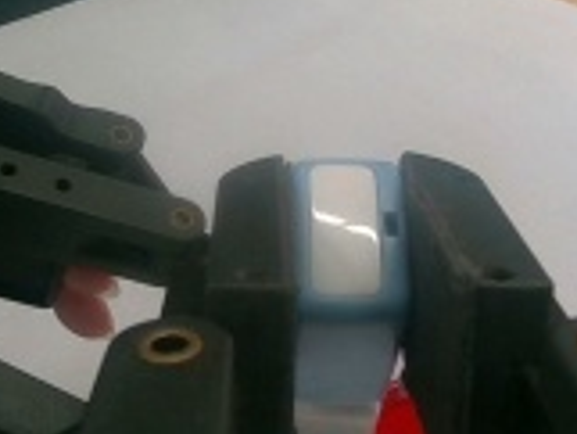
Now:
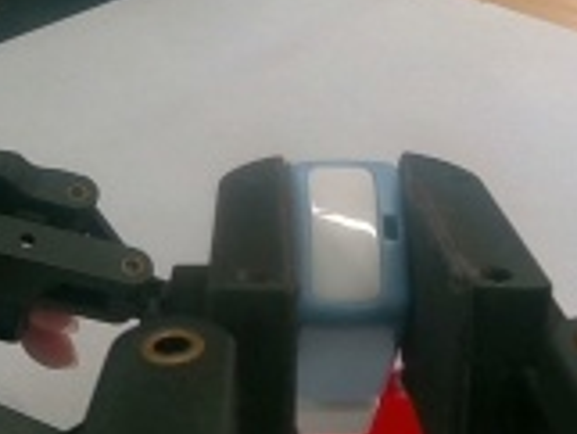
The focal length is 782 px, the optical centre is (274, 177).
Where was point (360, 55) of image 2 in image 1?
[403, 40]
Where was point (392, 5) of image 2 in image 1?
out of view
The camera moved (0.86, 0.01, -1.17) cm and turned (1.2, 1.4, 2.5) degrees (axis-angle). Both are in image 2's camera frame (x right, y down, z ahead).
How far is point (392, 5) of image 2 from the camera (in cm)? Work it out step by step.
In image 1: out of view, so can't triangulate
Depth ≈ 49.2 cm
